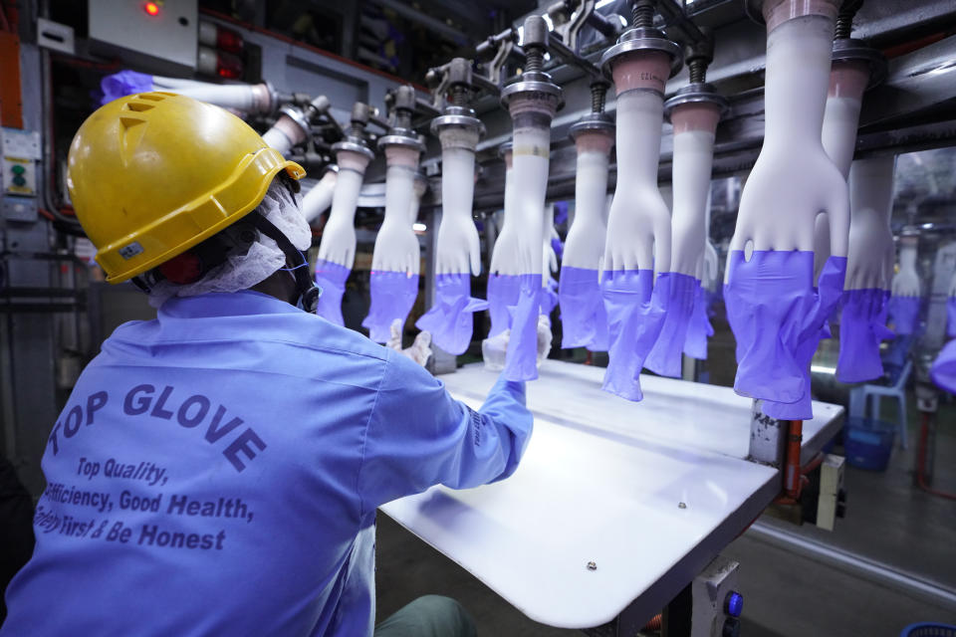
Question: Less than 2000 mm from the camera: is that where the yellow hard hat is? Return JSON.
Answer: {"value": true}

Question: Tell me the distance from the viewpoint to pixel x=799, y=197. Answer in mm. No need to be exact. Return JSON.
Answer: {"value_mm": 669}

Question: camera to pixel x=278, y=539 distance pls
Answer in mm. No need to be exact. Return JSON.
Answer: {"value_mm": 602}

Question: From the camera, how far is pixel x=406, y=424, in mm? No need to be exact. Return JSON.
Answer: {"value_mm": 697}

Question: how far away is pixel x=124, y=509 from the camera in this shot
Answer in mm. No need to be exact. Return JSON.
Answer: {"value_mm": 608}

